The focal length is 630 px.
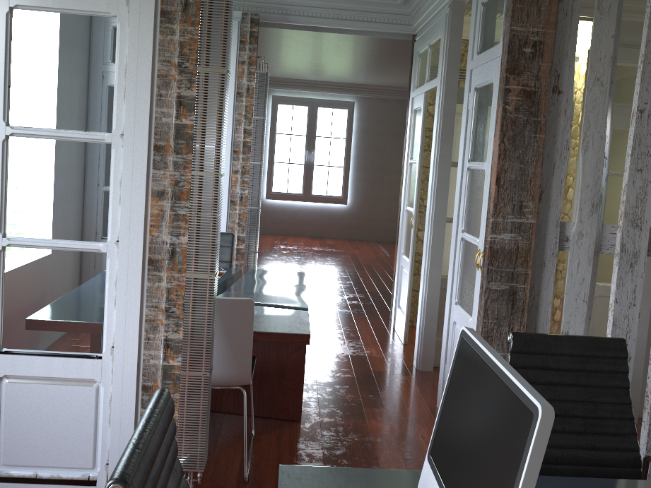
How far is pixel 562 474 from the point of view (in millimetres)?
2149

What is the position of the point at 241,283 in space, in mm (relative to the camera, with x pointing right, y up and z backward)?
(-587, -275, -4401)

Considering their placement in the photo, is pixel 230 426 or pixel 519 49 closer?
pixel 519 49

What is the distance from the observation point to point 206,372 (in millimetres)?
2514

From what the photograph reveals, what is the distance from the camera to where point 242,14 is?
5.32m

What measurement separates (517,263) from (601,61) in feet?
2.78

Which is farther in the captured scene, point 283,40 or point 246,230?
point 283,40

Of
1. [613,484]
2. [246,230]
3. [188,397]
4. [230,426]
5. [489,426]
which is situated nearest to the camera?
[489,426]

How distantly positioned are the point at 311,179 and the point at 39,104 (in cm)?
964

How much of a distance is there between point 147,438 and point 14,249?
1555 mm

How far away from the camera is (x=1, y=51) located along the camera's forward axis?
234 centimetres

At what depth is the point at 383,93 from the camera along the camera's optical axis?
1186 cm

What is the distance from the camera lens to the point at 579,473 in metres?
2.15

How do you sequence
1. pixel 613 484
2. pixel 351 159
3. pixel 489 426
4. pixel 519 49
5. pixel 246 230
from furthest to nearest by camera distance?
pixel 351 159, pixel 246 230, pixel 519 49, pixel 613 484, pixel 489 426

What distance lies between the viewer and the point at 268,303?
3888 mm

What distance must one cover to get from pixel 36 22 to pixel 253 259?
135 inches

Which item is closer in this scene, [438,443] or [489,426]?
[489,426]

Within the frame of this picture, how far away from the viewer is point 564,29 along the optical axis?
7.75 ft

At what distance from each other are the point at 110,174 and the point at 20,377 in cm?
90

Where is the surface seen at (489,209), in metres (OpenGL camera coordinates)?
(0.64, 0.14, -2.44)

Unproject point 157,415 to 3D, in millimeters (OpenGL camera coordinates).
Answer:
(-352, -360, -1343)

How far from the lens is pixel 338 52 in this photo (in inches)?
329

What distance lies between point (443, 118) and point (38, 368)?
3227 mm
